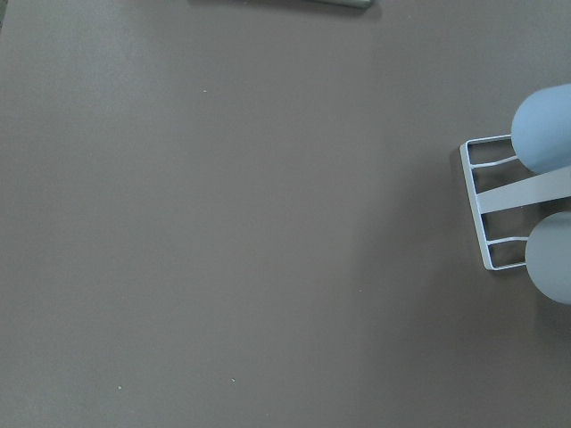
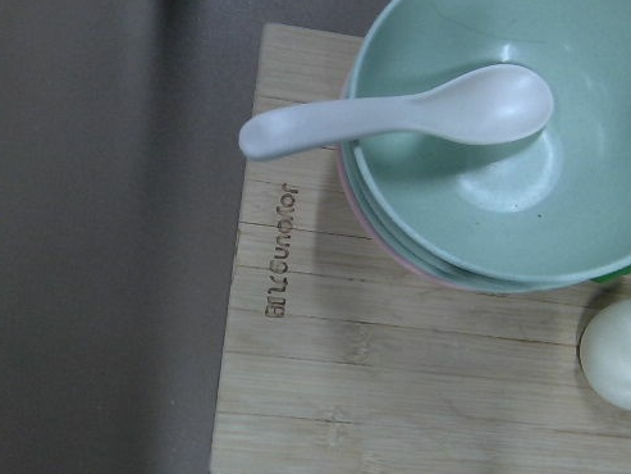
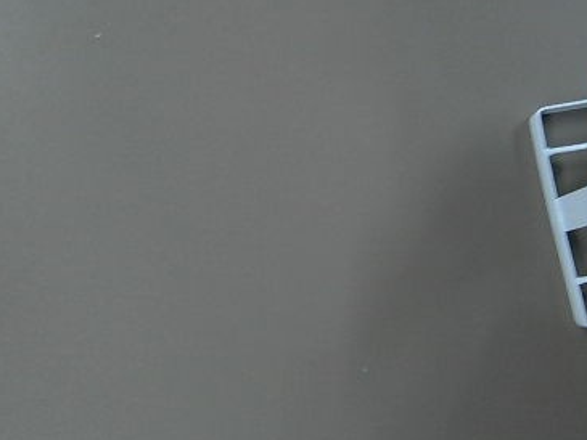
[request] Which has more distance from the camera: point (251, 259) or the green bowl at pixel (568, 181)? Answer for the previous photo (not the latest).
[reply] Point (251, 259)
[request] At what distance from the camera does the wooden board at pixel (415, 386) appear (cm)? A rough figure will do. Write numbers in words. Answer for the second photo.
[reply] Thirty-two centimetres
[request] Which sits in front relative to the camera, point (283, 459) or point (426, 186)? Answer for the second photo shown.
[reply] Point (426, 186)
